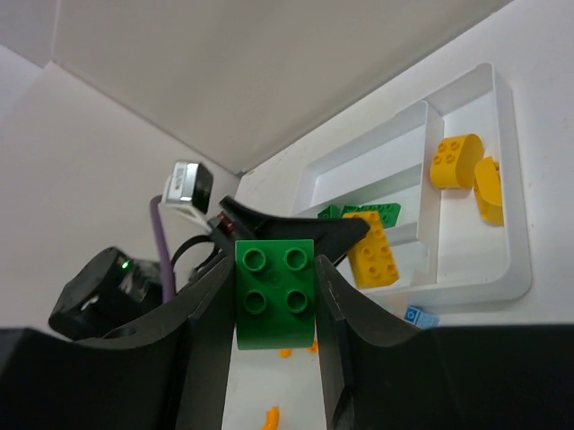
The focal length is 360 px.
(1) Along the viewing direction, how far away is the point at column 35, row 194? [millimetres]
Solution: It's roughly 771 mm from the lens.
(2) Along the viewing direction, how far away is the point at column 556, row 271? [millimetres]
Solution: The camera is 285 mm from the point at column 556, row 271.
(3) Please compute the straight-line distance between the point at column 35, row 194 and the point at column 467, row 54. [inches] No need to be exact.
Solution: Around 34 in.
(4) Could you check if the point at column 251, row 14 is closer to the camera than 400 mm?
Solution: No.
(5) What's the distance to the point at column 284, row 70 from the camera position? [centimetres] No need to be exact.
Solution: Approximately 69 cm.
